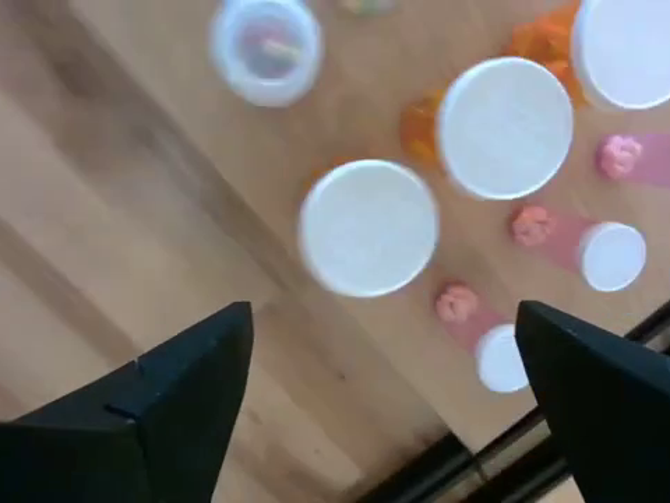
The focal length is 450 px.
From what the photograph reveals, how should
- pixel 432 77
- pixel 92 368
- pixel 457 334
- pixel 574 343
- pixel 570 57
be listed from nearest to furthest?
pixel 574 343 → pixel 570 57 → pixel 432 77 → pixel 457 334 → pixel 92 368

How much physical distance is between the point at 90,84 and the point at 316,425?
230 millimetres

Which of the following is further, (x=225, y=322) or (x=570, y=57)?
(x=570, y=57)

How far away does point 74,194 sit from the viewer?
24.0cm

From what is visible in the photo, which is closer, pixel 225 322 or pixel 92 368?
pixel 225 322

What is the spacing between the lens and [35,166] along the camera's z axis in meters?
0.235

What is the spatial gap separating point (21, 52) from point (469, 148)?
0.215 meters

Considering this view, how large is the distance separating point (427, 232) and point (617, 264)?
0.076 m

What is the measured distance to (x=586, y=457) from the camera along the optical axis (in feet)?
0.263

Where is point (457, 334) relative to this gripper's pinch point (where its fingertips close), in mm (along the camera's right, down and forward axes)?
(48, 24, 126)

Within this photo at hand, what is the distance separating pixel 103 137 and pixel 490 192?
0.632 ft

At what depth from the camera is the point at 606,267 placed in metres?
0.162

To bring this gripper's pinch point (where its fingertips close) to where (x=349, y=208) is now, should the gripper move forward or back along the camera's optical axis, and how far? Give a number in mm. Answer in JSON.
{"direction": "forward", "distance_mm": 37}

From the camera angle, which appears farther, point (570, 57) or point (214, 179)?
point (214, 179)

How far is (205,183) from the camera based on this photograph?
0.246m

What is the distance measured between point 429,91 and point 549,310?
0.135 meters

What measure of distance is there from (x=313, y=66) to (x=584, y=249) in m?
0.124

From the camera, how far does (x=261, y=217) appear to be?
0.690ft

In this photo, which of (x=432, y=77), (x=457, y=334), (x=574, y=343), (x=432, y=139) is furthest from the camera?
(x=457, y=334)

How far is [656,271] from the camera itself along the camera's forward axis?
24.0cm

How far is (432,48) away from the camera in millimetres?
198

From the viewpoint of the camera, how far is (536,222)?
214 millimetres

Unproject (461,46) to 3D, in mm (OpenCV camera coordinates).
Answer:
(56, -91, 199)

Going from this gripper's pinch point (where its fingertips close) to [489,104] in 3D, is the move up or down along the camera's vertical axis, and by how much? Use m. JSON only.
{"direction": "up", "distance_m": 0.065}

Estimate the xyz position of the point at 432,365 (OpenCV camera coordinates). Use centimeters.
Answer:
(5.2, 6.0, 23.9)

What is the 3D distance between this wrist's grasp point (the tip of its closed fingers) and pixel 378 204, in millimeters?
51

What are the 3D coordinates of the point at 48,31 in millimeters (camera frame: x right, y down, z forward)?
(-135, -104, 220)
